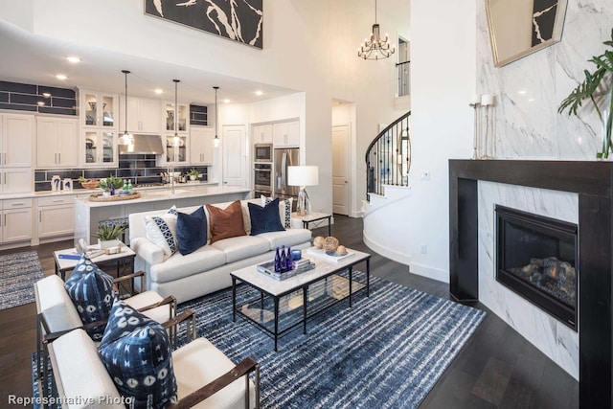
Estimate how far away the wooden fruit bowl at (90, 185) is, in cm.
641.8
